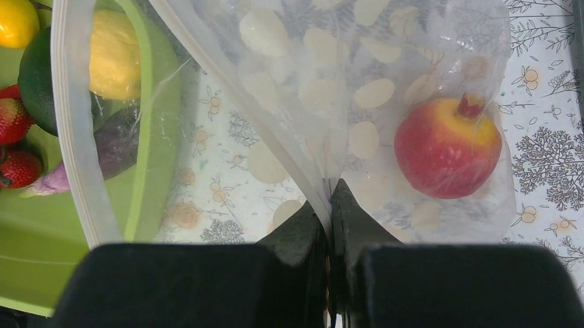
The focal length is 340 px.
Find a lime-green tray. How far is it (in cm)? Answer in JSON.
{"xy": [42, 238], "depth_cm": 34.9}
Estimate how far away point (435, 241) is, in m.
0.305
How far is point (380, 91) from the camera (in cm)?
29.2
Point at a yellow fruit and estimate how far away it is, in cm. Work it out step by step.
Location: (113, 43)
Endpoints: (115, 12), (115, 99)
Size in pixels = 99 − 12 = 87 px
Physical size ≈ 6.9 cm
Depth = focal length × physical size / size in pixels = 340 × 6.9 / 87 = 27.0 cm
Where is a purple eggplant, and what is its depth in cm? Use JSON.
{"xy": [115, 136], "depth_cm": 29.2}
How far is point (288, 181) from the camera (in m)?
0.317
